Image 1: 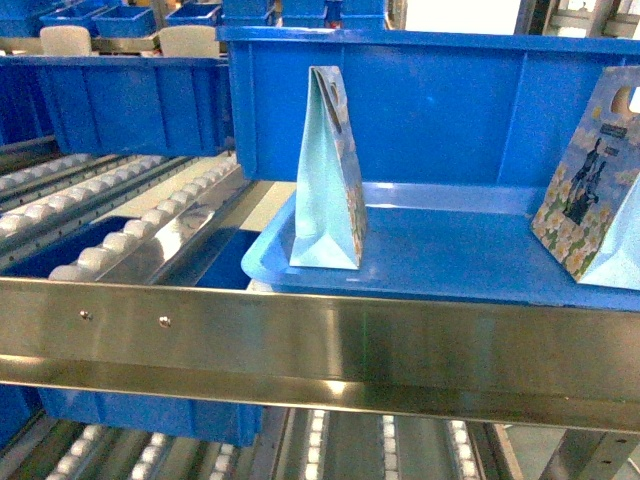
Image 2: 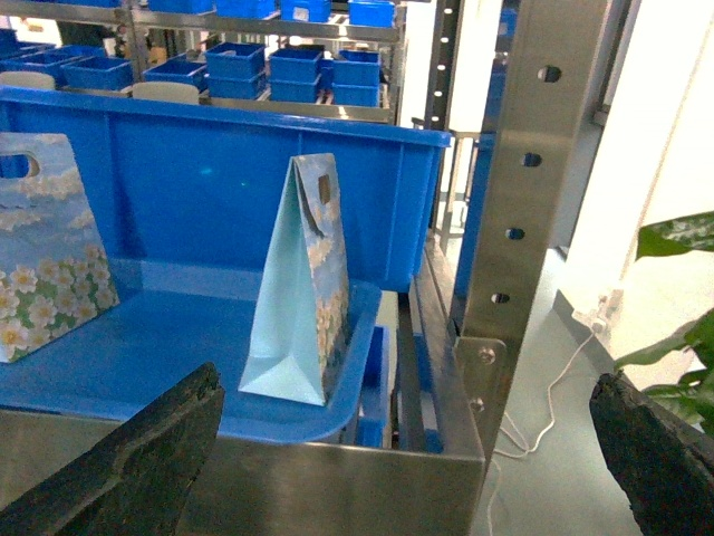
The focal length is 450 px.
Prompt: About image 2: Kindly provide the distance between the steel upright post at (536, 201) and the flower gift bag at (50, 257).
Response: Estimated: 36.1cm.

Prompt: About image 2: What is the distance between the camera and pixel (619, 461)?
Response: About 8.9cm from the camera.

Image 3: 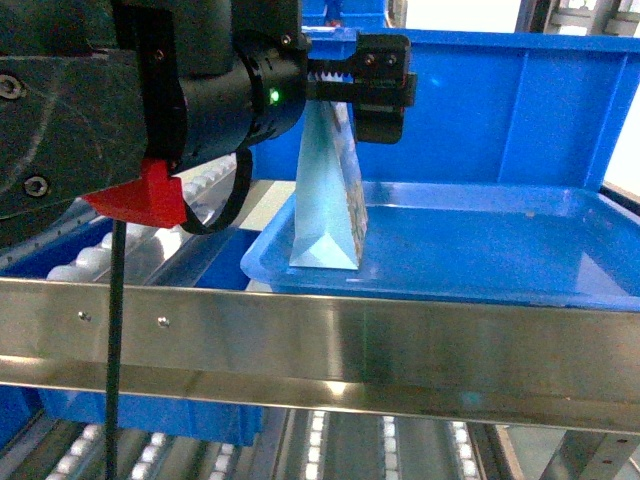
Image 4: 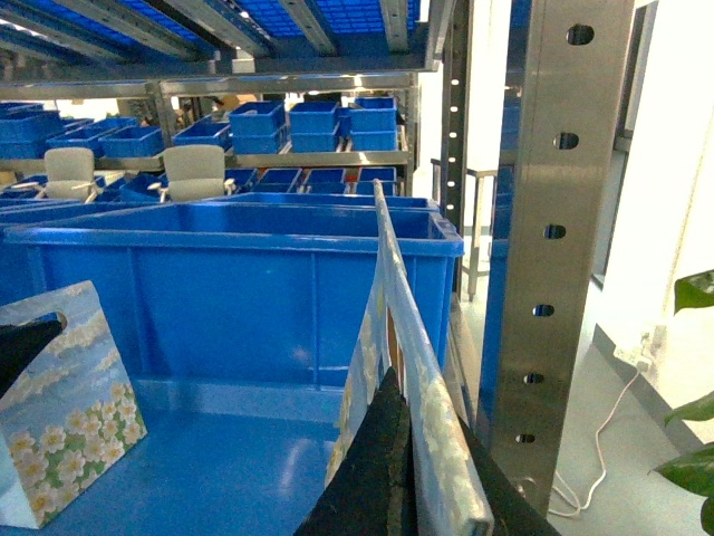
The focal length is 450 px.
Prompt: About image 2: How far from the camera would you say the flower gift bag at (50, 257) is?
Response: The depth is 34.8cm.

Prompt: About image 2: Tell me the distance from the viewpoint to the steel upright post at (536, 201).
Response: I'd estimate 28.8cm.

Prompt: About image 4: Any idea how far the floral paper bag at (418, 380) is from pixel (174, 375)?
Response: Best guess: 46.4cm.

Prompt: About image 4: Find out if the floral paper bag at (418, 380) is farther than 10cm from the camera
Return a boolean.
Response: False

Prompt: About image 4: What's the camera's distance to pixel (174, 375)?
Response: I'd say 48.5cm.

